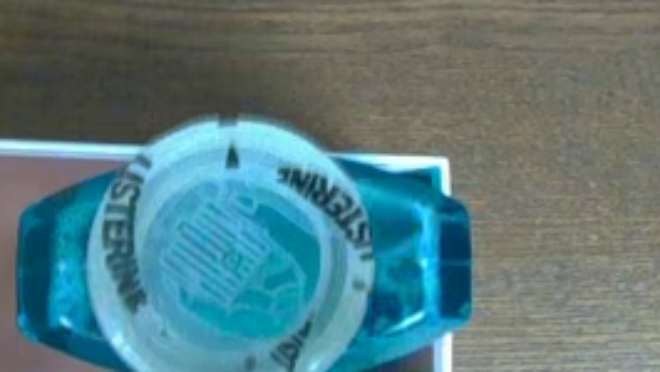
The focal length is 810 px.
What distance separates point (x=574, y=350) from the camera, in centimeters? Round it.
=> That's 26 centimeters.
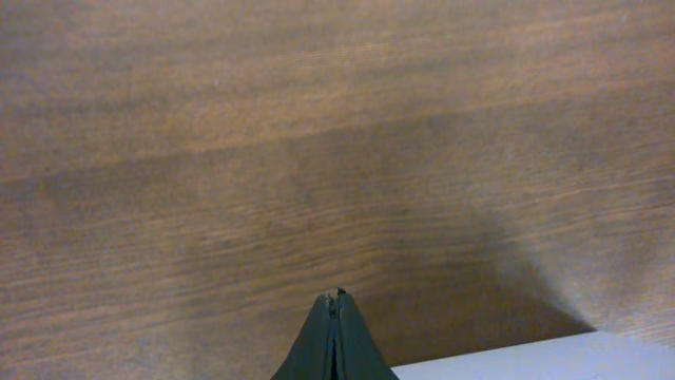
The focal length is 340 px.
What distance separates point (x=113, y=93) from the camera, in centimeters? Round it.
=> That's 22 centimeters.
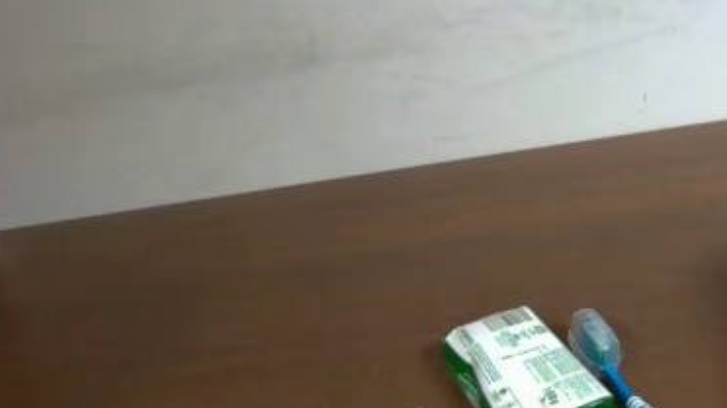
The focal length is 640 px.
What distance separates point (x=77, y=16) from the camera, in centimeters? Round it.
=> That's 62 centimeters.
